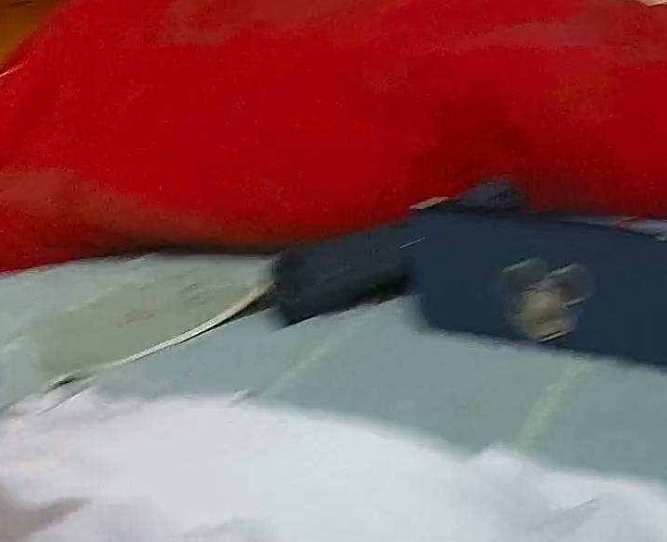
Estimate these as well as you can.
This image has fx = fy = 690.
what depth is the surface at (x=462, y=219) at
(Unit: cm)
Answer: 41.9 centimeters
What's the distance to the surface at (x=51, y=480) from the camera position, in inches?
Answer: 12.0 inches
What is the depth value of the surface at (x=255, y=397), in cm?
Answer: 37.1 centimeters
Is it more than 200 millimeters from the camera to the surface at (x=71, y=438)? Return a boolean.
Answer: true
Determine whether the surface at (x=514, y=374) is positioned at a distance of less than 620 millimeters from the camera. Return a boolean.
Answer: true
